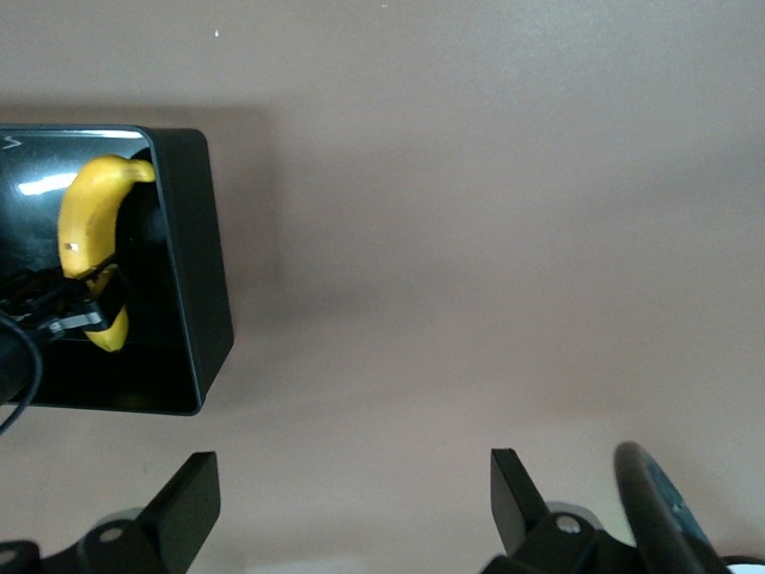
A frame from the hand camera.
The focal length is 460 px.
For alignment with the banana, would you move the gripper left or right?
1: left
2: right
1
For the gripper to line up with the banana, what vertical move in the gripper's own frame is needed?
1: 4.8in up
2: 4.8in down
1
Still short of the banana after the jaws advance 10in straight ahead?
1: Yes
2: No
2
